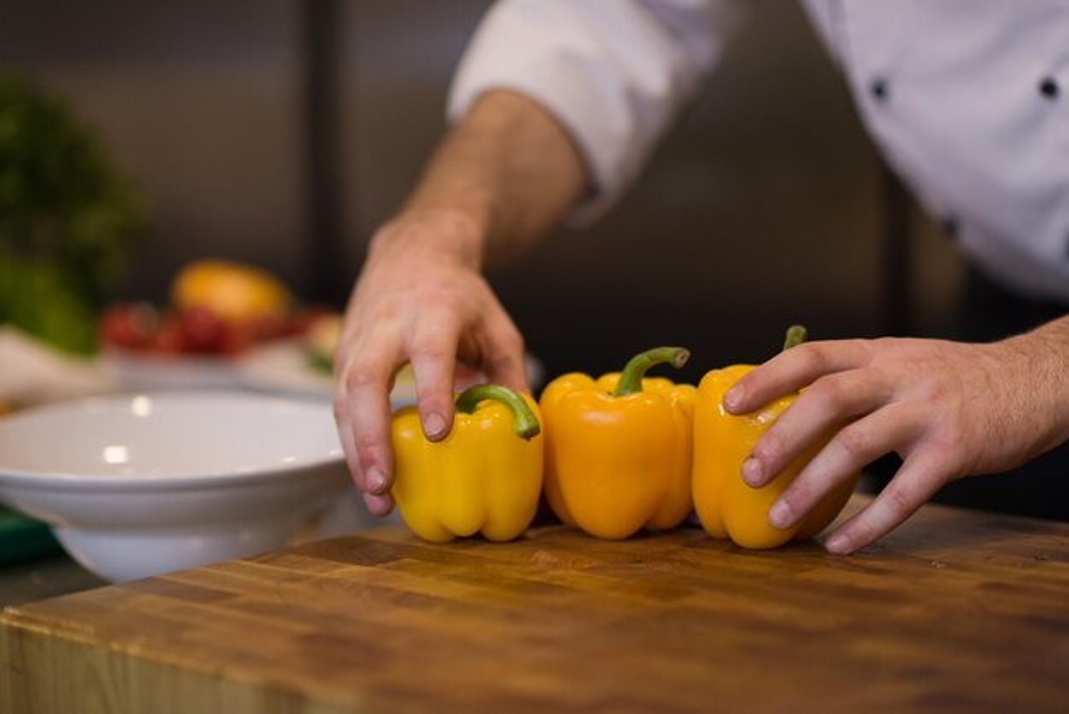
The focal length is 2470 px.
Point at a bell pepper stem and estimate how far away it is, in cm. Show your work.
Pixel: (506, 398)
Edges: (465, 390), (540, 426)
Size in pixels = √((540 - 465)² + (426 - 390)²) = 83 px
Actual size ≈ 4.1 cm
Depth = focal length · actual size / size in pixels = 2470 · 4.1 / 83 = 122.0 cm
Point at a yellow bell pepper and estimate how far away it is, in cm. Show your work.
Pixel: (728, 460)
Edges: (714, 369), (776, 545)
Size in pixels = √((776 - 714)² + (545 - 369)²) = 187 px
Actual size ≈ 9.2 cm
Depth = focal length · actual size / size in pixels = 2470 · 9.2 / 187 = 121.5 cm
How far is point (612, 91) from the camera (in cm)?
163.4
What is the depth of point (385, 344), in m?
1.271
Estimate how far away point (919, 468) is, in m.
1.165
